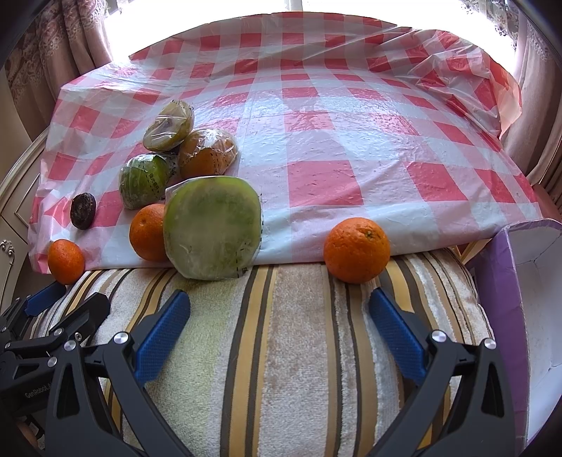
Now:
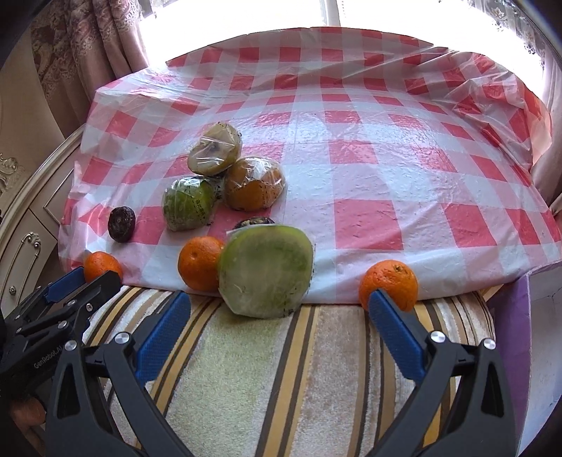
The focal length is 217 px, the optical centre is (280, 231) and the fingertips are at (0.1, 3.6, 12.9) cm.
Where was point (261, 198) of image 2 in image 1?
[212, 166]
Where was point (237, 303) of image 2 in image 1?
[186, 265]
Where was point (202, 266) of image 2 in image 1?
[150, 231]
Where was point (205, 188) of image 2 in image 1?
[159, 163]
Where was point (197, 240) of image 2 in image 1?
[147, 208]
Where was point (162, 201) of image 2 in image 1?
[119, 182]
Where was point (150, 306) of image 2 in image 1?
[109, 285]
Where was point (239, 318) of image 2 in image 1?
[192, 284]
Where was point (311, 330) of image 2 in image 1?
[269, 290]
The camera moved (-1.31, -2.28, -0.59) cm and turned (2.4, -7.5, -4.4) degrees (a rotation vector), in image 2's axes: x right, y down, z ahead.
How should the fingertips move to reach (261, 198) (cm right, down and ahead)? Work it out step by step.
Match in image 1: (212, 166)
Lens distortion: too large to triangulate
Depth by eye ≈ 18.9 cm
Right of the camera = (x - centre x) · depth / focal length = (261 - 280) · 18.9 / 217 = -1.7 cm
Down from the camera = (y - centre y) · depth / focal length = (198 - 231) · 18.9 / 217 = -2.9 cm
Offset = (right, down, depth) - fingertips = (-1.7, -2.9, 18.9) - (0.1, 3.6, 12.9) = (-1.8, -6.5, 6.0) cm
Is that point where the fingertips would close? no
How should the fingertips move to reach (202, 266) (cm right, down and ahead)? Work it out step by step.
Match in image 1: (150, 231)
Lens distortion: too large to triangulate
Depth by eye ≈ 13.5 cm
Right of the camera ≈ -5.1 cm
Down from the camera ≈ 2.3 cm
Offset = (right, down, depth) - fingertips = (-5.1, 2.3, 13.5) - (0.1, 3.6, 12.9) = (-5.2, -1.3, 0.6) cm
Is that point where the fingertips would close? no
